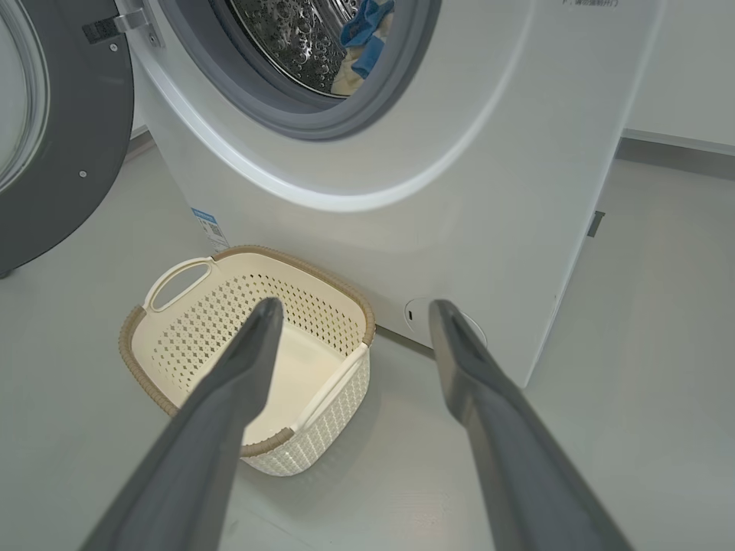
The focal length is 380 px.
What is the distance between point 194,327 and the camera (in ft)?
1.769

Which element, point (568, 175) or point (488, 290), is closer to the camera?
point (568, 175)

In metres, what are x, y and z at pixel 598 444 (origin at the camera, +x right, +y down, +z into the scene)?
(0.272, 0.200, 0.461)

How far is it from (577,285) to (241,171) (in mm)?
544

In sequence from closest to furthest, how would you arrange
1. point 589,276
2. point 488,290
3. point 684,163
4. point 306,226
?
point 488,290
point 306,226
point 589,276
point 684,163

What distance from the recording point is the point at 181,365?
52.6 centimetres

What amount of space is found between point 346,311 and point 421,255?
13.0cm

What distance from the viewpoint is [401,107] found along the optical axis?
13.07 inches

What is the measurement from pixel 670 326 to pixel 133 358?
720 mm

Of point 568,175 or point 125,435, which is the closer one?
point 568,175

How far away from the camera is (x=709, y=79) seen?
26.68 inches

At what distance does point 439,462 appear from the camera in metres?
0.459

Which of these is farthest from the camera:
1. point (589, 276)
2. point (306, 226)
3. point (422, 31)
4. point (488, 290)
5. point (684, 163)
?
point (684, 163)

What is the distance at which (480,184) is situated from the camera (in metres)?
0.321

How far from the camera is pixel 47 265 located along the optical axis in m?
0.798

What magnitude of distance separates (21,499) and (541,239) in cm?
70.9

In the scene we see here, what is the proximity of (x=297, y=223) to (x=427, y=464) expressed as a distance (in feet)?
1.125

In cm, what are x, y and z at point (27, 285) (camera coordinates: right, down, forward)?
(-74.7, 2.3, 75.3)

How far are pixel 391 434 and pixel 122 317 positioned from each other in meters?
0.531

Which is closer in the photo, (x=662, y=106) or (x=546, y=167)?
(x=546, y=167)

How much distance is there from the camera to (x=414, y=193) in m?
0.361

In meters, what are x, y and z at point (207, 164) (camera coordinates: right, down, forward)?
(-0.221, -0.153, 0.499)

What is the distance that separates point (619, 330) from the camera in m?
0.567
